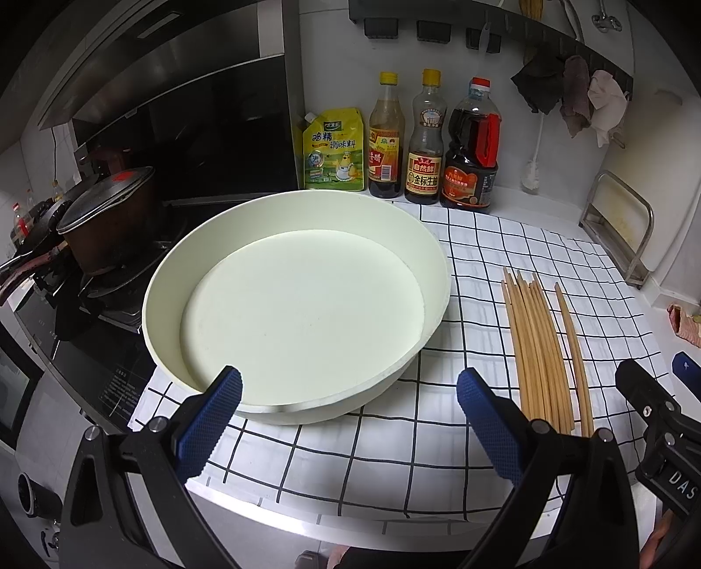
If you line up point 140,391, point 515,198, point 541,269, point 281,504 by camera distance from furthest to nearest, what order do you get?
point 515,198 → point 541,269 → point 140,391 → point 281,504

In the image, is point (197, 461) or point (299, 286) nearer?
point (197, 461)

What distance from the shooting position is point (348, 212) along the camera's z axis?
13.12 inches

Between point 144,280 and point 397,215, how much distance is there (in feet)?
1.131

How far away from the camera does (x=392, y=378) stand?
0.165 meters

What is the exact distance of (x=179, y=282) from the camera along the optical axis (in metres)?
0.259

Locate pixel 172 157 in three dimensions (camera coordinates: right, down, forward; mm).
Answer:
(-419, -322, 472)

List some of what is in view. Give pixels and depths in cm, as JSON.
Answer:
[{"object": "cream bowl", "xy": [438, 272], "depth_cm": 22.9}]

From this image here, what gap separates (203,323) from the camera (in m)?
0.246

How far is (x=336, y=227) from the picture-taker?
1.155 feet

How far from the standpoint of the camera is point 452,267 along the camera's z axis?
338 millimetres

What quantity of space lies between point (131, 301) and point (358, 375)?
0.339 meters

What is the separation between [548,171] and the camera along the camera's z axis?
0.416 m

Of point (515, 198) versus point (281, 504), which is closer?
point (281, 504)

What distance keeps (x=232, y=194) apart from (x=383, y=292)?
0.447 meters

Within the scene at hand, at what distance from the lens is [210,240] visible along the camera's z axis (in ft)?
0.977

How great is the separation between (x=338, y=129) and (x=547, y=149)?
0.441m

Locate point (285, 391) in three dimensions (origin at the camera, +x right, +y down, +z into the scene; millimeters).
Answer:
(-51, 77, 197)
